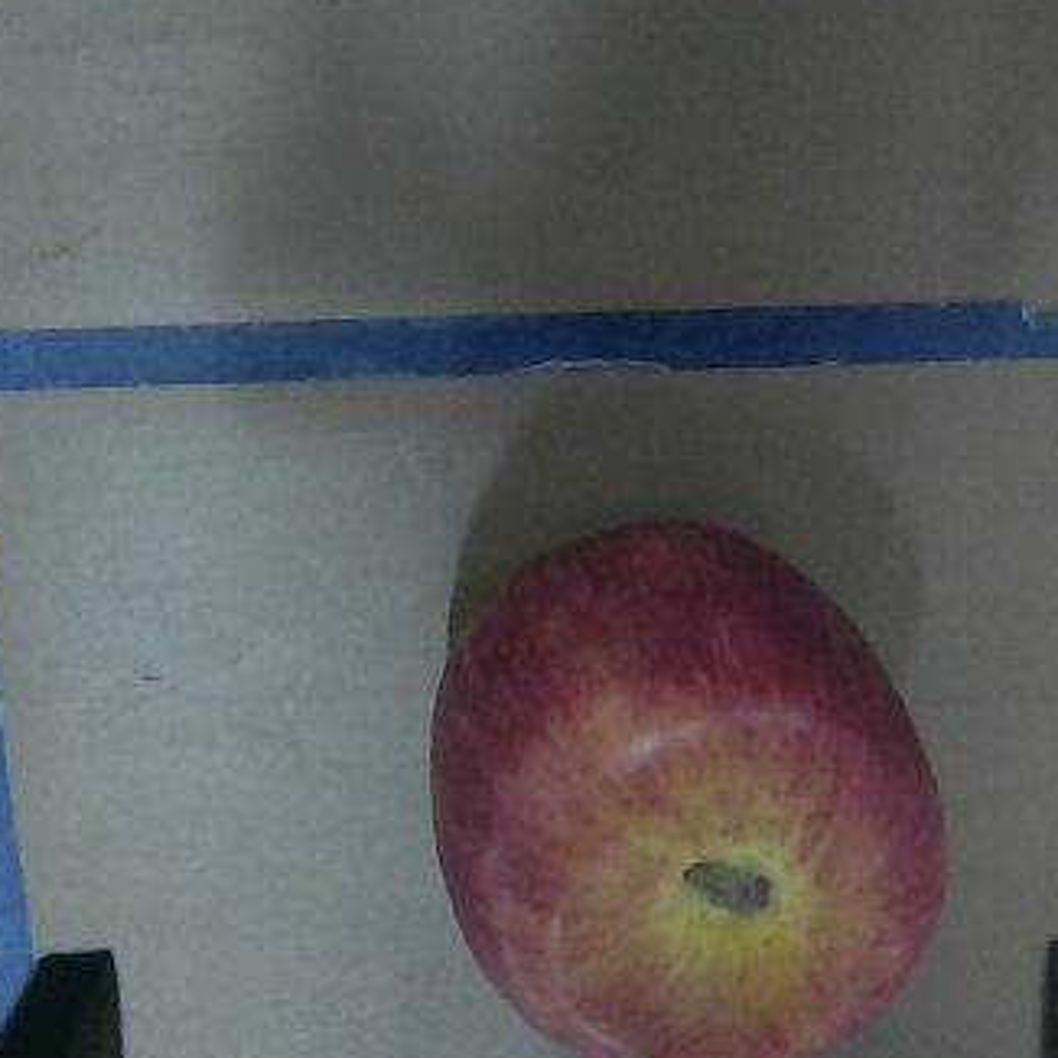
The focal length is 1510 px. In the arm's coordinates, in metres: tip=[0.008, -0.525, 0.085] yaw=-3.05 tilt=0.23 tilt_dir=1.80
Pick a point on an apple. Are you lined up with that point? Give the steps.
Apple: at (688, 821)
Where the gripper would land: (538, 754)
Offset right in the image ≈ 0.019 m
Offset up in the image ≈ -0.007 m
Image right, in the arm's axes = (cos(yaw), sin(yaw)) = (cos(-3.05), sin(-3.05)) = (-0.996, -0.091)
Image up, in the arm's axes = (-sin(yaw), cos(yaw)) = (0.091, -0.996)
Move = offset right · image right + offset up · image up = 0.019 · (-0.996, -0.091) + (-0.007) · (0.091, -0.996) = (-0.020, 0.005) m
New position = tip + move = (0.008, -0.525) + (-0.020, 0.005) = (-0.012, -0.520) m
Distance to move = √((-0.020)² + 0.005²) = 0.021 m
Lined up (within 0.02 m)? 0.021 ≥ 0.02, so no
